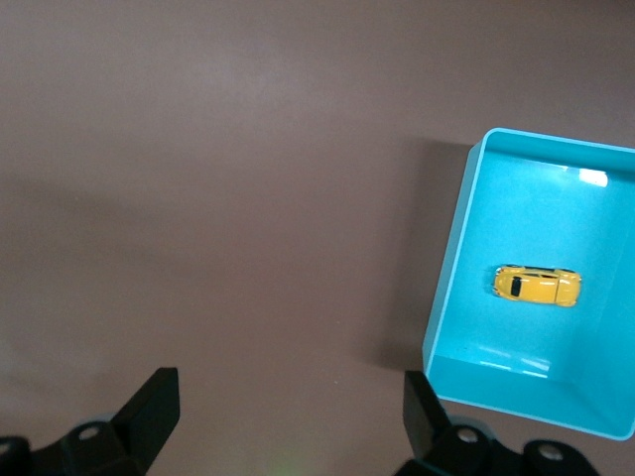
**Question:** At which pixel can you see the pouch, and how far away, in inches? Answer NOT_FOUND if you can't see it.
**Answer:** NOT_FOUND

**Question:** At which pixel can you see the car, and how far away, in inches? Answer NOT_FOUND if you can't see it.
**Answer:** (536, 286), 19 inches

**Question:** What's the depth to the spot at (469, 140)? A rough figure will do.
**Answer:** about 20 inches

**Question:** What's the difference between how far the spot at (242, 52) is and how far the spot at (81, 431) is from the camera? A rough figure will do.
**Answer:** about 17 inches

